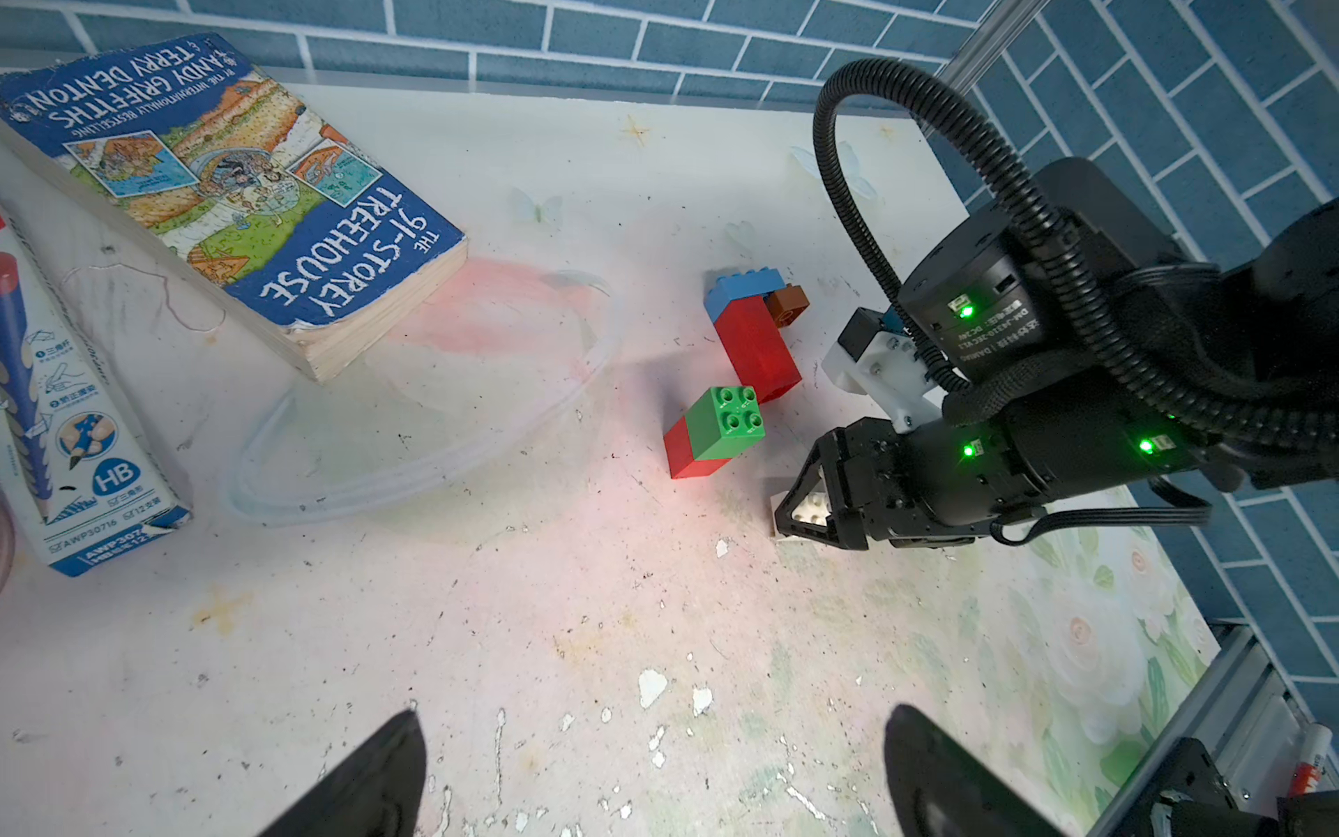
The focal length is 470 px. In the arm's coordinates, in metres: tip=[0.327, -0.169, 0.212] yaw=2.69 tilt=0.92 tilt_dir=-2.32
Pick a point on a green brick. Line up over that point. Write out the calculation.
Green brick: pixel (722, 416)
Where the gripper would land: (526, 676)
Gap right in the image ≈ 0.092 m
Gap up in the image ≈ 0.134 m
Image right, in the arm's axes = (cos(yaw), sin(yaw)) = (cos(2.69), sin(2.69)) = (-0.900, 0.436)
Image up, in the arm's axes = (-sin(yaw), cos(yaw)) = (-0.436, -0.900)
Move = gap right · image right + gap up · image up = 0.092 · (-0.900, 0.436) + 0.134 · (-0.436, -0.900) = (-0.141, -0.080) m
Goal = tip + move = (0.327, -0.169) + (-0.141, -0.080) = (0.186, -0.249) m
Distance to move = √((-0.141)² + (-0.080)²) = 0.162 m
Lined up already (within 0.02 m)? 0.162 ≥ 0.02, so no
